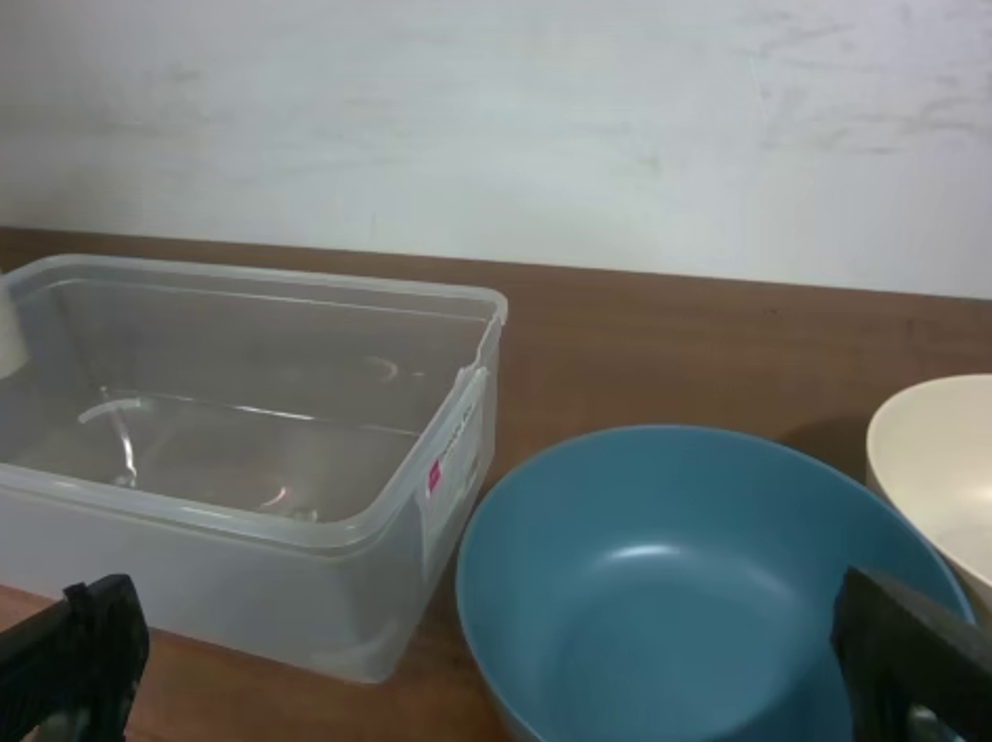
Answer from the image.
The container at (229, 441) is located three hundred sixty-two millimetres from the end effector's fingertips.
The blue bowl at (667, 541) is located two hundred forty millimetres from the end effector's fingertips.
